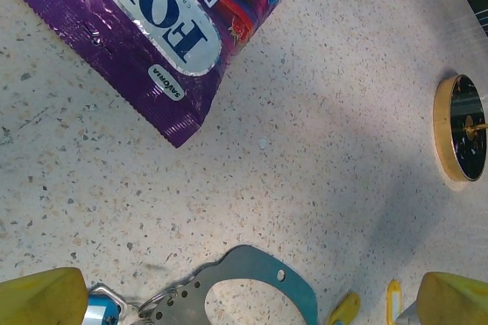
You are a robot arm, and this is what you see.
Distance and direction, both horizontal and vertical, from the gripper's aim to the yellow tag at [392, 296]?
148 mm to the right, 211 mm down
If I wanted my jaws lined up with the blue tag at [97, 321], how far would I slide sideways?
75 mm to the left
How much does the wrist need to advance for the fingertips to be even with the blue tag at [97, 321]?
44 mm
Estimate the vertical offset, in the tool frame, from the end-effector axis to the blue tag at [97, 321].
72 mm down
How far ahead of the fingertips is the yellow tag at [392, 296], measured along the gripper's pointing direction?
186 mm
